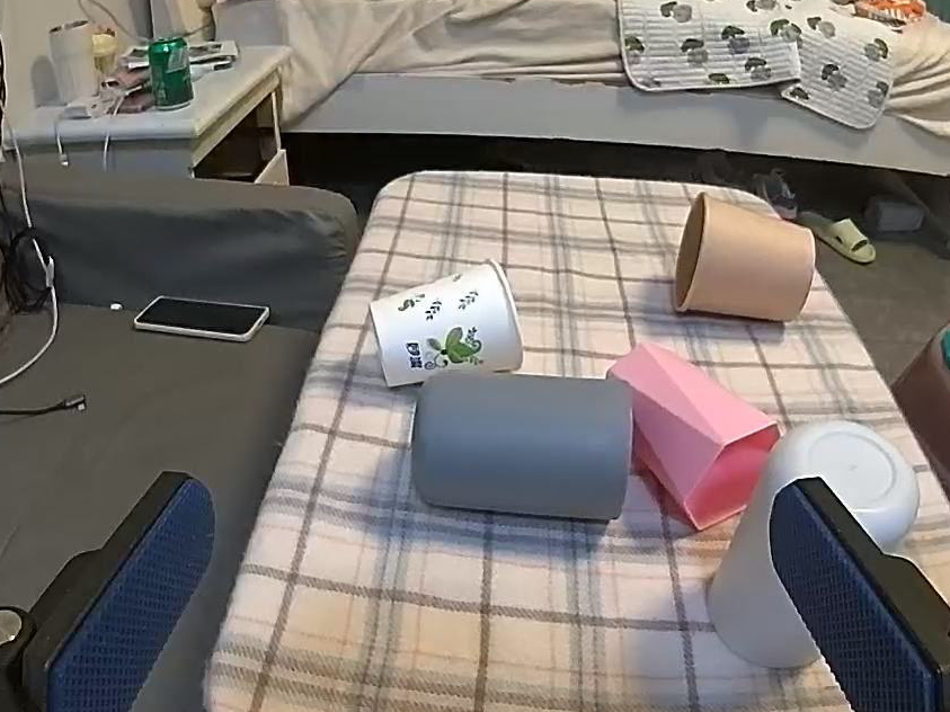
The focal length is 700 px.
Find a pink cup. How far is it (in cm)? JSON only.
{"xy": [689, 442], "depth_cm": 31.8}
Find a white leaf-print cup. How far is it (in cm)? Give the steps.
Pixel: (444, 325)
Edges: (372, 340), (516, 314)
Span in the image = sqrt((516 - 372)^2 + (340 - 314)^2) = 146 px
Real span: about 8.3 cm
Depth = focal length * real span / span in the image = 700 * 8.3 / 146 = 39.8 cm
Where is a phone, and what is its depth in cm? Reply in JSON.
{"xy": [200, 318], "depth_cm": 78.2}
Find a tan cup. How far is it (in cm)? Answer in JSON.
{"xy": [744, 256], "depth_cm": 44.9}
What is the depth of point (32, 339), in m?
0.733
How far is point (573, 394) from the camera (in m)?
0.318
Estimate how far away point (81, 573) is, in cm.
7.4
